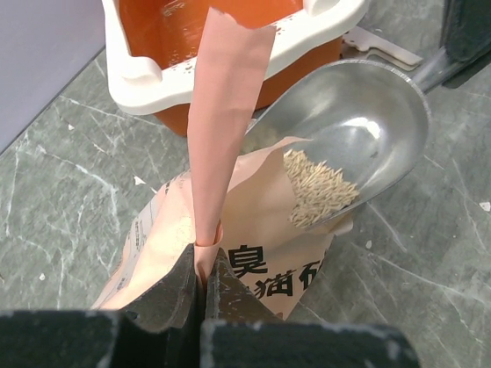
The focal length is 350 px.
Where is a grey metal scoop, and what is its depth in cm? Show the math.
Position in the image: (363, 113)
Endpoints: (349, 60), (424, 146)
Apparent span = sqrt((424 - 349)^2 + (146 - 60)^2) = 114 px
Actual span ≈ 6.2 cm
Depth = focal length * actual span / apparent span = 350 * 6.2 / 114 = 19.0 cm
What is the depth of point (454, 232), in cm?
30.7
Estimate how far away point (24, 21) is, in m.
0.549
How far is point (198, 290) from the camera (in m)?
0.100
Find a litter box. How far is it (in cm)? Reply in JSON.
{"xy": [152, 35], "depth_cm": 51.9}
